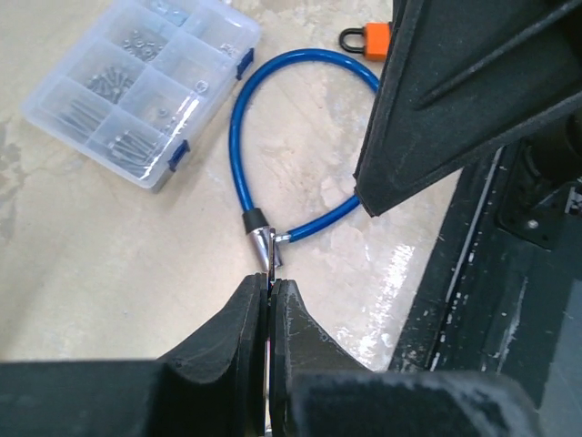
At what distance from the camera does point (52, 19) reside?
0.410m

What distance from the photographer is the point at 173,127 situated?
13.92 inches

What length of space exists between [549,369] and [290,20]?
0.461 metres

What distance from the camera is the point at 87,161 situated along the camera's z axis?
0.376m

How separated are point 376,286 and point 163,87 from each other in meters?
0.277

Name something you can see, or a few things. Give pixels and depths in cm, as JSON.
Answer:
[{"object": "small orange padlock", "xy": [373, 38], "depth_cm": 43.8}]

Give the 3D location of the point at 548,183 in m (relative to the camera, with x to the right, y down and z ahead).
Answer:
(0.272, -0.037, 0.407)

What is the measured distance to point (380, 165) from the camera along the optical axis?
0.415 feet

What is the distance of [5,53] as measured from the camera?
15.48 inches

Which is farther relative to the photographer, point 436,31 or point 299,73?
point 299,73

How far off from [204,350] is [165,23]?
0.387 m

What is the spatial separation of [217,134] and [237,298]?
311 millimetres

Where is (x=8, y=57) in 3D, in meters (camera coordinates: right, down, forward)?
(-0.285, -0.162, 0.392)

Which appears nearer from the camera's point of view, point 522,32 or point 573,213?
point 522,32

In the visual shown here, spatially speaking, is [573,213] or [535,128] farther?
[573,213]

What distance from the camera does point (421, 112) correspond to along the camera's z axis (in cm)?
12.0

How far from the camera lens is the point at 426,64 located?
0.116 metres

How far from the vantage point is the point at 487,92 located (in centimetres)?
11.5
